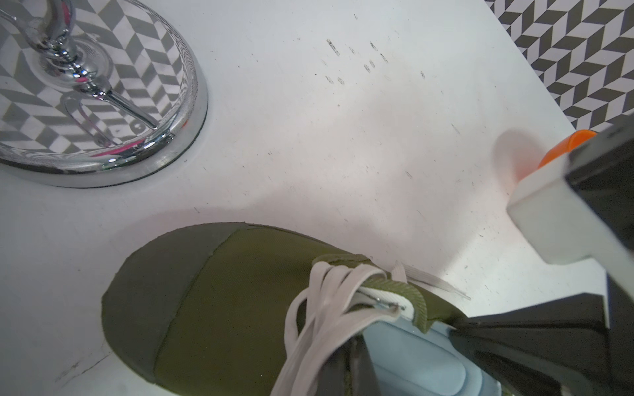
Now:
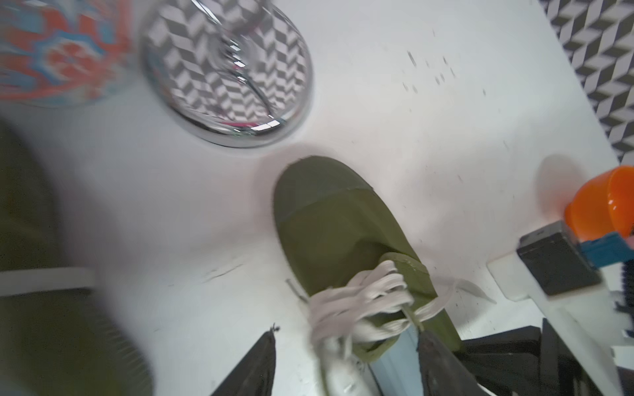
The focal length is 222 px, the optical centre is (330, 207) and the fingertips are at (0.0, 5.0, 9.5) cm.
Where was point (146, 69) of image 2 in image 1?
out of view
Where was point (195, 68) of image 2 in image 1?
[14, 85]
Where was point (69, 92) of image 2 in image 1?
out of view
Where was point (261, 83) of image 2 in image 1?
[141, 92]
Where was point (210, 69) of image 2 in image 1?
[42, 86]
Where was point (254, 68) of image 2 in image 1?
[115, 74]
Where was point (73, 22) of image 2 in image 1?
out of view
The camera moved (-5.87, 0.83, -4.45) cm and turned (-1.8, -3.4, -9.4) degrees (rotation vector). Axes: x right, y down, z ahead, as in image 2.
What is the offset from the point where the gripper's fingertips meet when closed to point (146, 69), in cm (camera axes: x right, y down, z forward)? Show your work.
Same point in image 1: out of view, so can't triangulate
Depth: about 18.4 cm
Right of the camera: about -15.3 cm
Down from the camera: about -10.8 cm
From the fingertips = (right, down, depth) - fingertips = (-15.3, -10.8, 18.4) - (0.0, 5.0, 9.5) = (-15.3, -15.8, 8.9) cm
Between the fingers? no
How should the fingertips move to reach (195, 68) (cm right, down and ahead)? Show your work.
Same point in image 1: (14, 85)
Lens distortion: small
Corrected for the turn = (14, 85) rotated by (1.8, 3.4, 9.4) degrees = (68, 39)
Parallax in x = 68 - 195 = -127 px
Pixels from centre = 68 - 330 = -262 px
Depth = (focal length * move right - pixels from centre * move ahead) / parallax = (222 * (-5.87) - (-262) * (-4.45)) / (-127) = (-1303.14 - 1165.9) / (-127) = -2469.04 / (-127) = 19.4 cm
Right of the camera: about -11.8 cm
Down from the camera: about -11.4 cm
From the fingertips = (right, down, depth) - fingertips = (-11.8, -11.4, 19.4) - (0.0, 5.0, 9.5) = (-11.8, -16.4, 9.9) cm
Between the fingers? no
